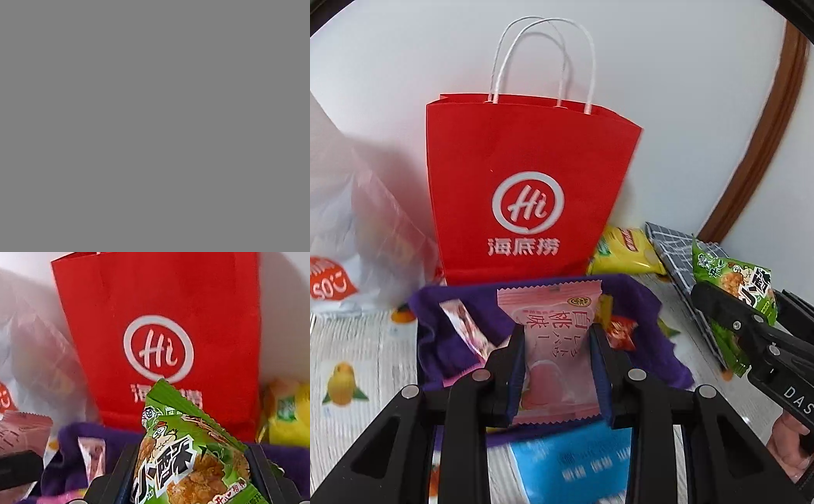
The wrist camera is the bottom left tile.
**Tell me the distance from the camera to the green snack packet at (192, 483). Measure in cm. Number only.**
8.0

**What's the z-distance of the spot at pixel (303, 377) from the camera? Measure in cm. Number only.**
40.4

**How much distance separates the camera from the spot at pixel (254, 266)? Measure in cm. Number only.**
22.9

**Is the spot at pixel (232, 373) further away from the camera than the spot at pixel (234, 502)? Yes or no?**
yes

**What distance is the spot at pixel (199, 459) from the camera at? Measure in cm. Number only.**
8.5

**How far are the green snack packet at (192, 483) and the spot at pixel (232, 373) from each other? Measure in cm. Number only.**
23.8

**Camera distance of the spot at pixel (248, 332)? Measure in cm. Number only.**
27.0

